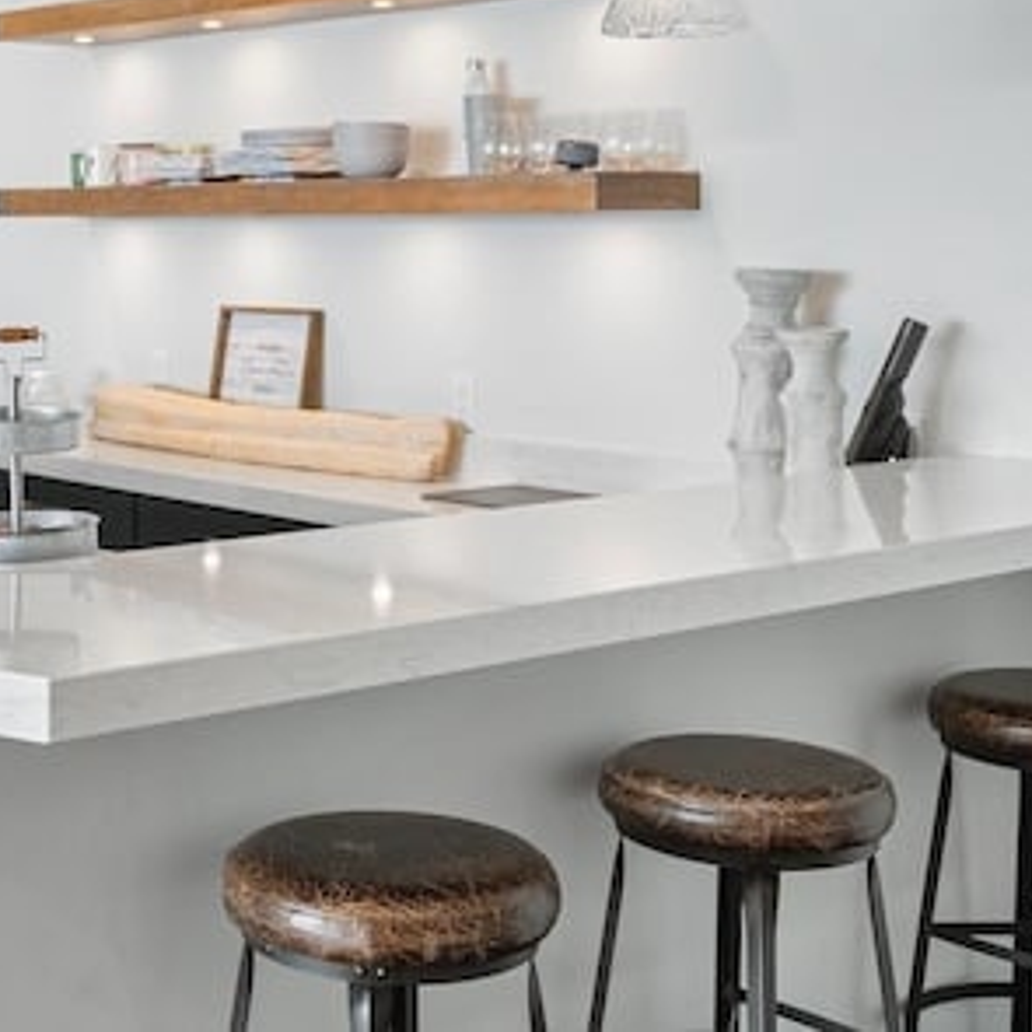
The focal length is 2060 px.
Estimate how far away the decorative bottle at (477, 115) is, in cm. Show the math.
Endpoints: (479, 56), (478, 174)
True size ≈ 24.8 cm
Size in the image = √((479 − 478)² + (174 − 56)²) = 118 px
Distance from the camera = focal length × true size / size in the image = 2060 × 24.8 / 118 = 432.9 cm
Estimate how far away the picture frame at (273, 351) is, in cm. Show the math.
Endpoints: (212, 357), (324, 357)
True size ≈ 27.2 cm
Size in the image = 324 − 212 = 112 px
Distance from the camera = focal length × true size / size in the image = 2060 × 27.2 / 112 = 500.3 cm
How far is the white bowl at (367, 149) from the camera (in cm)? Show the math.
Endpoints: (332, 149), (410, 149)
True size ≈ 16.9 cm
Size in the image = 410 − 332 = 78 px
Distance from the camera = focal length × true size / size in the image = 2060 × 16.9 / 78 = 446.3 cm
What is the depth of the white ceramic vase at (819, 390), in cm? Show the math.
Endpoints: (814, 326), (814, 471)
True size ≈ 25.8 cm
Size in the image = 471 − 326 = 145 px
Distance from the camera = focal length × true size / size in the image = 2060 × 25.8 / 145 = 366.5 cm
